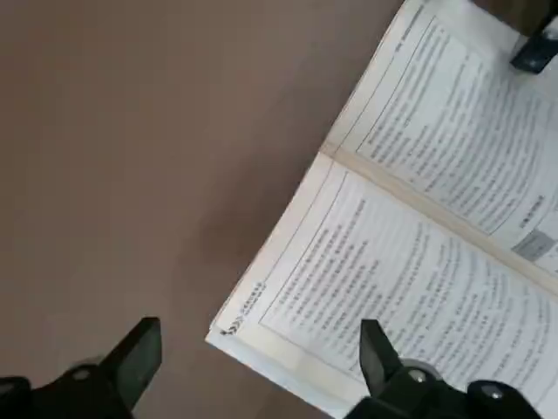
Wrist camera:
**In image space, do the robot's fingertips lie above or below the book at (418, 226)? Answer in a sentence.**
In the image, the robot's fingertips are below the book at (418, 226).

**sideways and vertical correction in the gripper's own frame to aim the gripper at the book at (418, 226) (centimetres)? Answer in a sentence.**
To center the book at (418, 226) on the tool axis, the gripper moves 10.4 cm right and 3.2 cm up.

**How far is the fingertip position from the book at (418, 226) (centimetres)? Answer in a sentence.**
From the end effector fingertips to the book at (418, 226) it is 13.9 cm.

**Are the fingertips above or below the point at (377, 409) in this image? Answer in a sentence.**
In the image, the fingertips are above the point at (377, 409).

